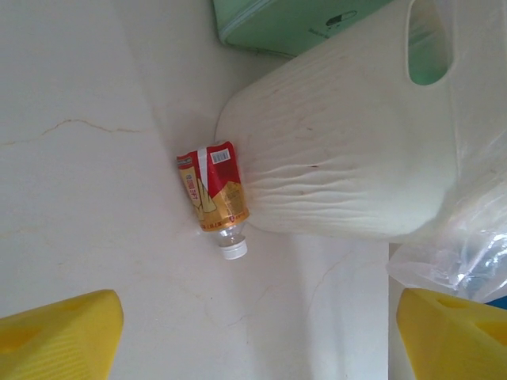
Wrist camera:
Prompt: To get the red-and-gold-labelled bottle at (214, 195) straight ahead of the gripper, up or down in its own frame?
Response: Go down.

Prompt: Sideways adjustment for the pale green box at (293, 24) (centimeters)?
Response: I'd say 4.5 cm to the right.

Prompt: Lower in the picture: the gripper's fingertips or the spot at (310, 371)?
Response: The spot at (310, 371) is lower in the picture.

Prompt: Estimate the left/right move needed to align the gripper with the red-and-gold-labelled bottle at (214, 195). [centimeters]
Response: 4.5 cm to the left or so.

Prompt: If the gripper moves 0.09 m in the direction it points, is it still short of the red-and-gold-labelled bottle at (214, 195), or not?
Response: Yes.

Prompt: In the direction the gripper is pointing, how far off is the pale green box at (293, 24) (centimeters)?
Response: Approx. 36.9 cm.

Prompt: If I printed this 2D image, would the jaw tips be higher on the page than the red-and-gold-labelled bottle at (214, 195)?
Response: No.

